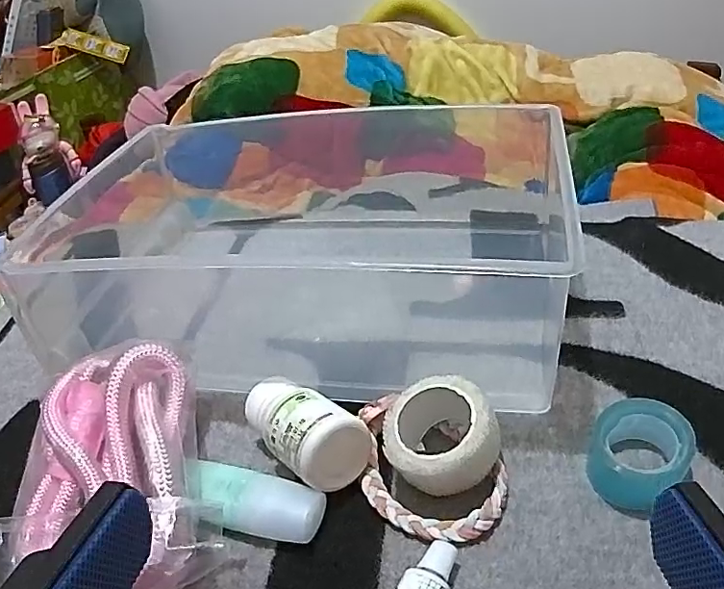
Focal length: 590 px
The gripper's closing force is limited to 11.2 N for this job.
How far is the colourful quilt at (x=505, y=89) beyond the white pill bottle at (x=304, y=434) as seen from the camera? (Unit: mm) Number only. 647
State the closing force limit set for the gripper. The closing force limit is 11.2 N.
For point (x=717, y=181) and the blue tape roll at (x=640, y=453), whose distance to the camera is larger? point (x=717, y=181)
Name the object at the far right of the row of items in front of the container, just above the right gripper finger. A blue roll of tape.
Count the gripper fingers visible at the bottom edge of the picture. There are two gripper fingers.
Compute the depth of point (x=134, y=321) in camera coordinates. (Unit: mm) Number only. 244
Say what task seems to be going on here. Probably putting small items into a container.
